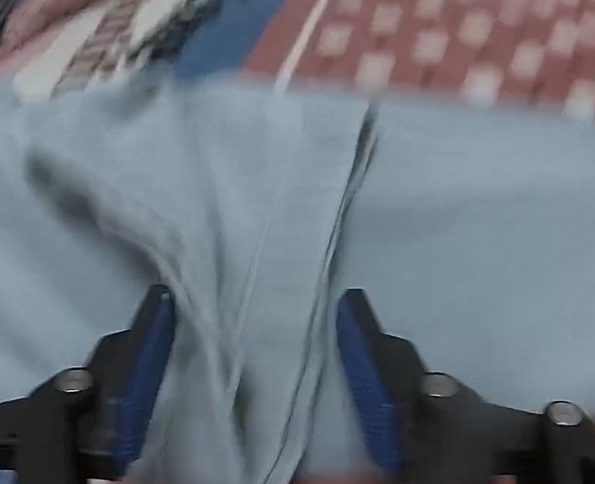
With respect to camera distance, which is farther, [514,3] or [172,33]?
[172,33]

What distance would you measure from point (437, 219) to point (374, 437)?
0.097 m

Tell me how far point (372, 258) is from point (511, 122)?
98 mm

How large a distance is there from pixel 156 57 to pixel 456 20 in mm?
204

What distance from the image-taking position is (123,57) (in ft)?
0.931

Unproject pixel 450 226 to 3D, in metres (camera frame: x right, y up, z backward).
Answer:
(0.056, 0.004, -0.157)

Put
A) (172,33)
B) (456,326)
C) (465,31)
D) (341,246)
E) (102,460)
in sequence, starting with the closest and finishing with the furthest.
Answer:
(102,460)
(456,326)
(341,246)
(465,31)
(172,33)

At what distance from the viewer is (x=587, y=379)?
118 mm

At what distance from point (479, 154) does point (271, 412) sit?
0.424 feet

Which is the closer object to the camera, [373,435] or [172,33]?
[373,435]

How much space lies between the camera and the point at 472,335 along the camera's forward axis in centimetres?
13.5

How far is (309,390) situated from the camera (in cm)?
12.6

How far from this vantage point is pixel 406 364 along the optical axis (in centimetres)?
9.1

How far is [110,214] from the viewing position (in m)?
0.143

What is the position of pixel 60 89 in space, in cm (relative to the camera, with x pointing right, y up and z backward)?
(-17.2, 10.8, -27.5)

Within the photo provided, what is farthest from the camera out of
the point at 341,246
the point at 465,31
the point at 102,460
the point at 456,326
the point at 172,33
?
the point at 172,33

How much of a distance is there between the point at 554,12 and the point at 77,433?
0.342m

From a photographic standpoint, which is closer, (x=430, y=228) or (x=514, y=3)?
(x=430, y=228)

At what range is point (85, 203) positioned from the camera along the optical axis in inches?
5.95

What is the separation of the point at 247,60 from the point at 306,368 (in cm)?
19.2

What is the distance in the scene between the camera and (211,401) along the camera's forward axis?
0.117 meters

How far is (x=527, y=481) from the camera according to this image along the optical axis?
0.222ft

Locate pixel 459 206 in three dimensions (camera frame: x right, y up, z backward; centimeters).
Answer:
(6.2, 1.2, -16.1)
